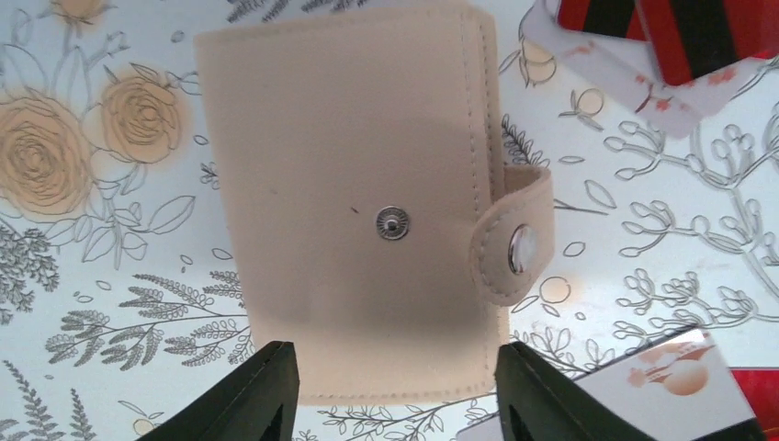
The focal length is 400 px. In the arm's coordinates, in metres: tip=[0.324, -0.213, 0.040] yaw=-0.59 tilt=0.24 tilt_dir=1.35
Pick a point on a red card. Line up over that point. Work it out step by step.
Red card: pixel (604, 17)
Spot straight below the gripper: (403, 334)
Offset right in the image ~ 0.051 m
Offset up in the image ~ 0.082 m
Image right, in the arm's axes = (cos(yaw), sin(yaw)) = (cos(-0.59), sin(-0.59)) = (0.831, -0.556)
Image up, in the arm's axes = (-sin(yaw), cos(yaw)) = (0.556, 0.831)
Move = offset right * image right + offset up * image up = 0.051 * (0.831, -0.556) + 0.082 * (0.556, 0.831) = (0.088, 0.040) m
Goal = tip + move = (0.324, -0.213) + (0.088, 0.040) = (0.412, -0.173) m
Length of the move = sqrt(0.088**2 + 0.040**2) = 0.097 m
Lined up to begin with (within 0.02 m)? 0.097 >= 0.02, so no
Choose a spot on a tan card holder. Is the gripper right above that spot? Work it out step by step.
Tan card holder: pixel (393, 233)
Spot straight below the gripper: (403, 334)
Offset right in the image ~ -0.002 m
Offset up in the image ~ 0.029 m
Image right, in the arm's axes = (cos(yaw), sin(yaw)) = (cos(-0.59), sin(-0.59)) = (0.831, -0.556)
Image up, in the arm's axes = (-sin(yaw), cos(yaw)) = (0.556, 0.831)
Move = offset right * image right + offset up * image up = -0.002 * (0.831, -0.556) + 0.029 * (0.556, 0.831) = (0.014, 0.025) m
Goal = tip + move = (0.324, -0.213) + (0.014, 0.025) = (0.338, -0.188) m
Length of the move = sqrt(0.014**2 + 0.025**2) = 0.029 m
Lined up (within 0.02 m)? 0.029 >= 0.02, so no
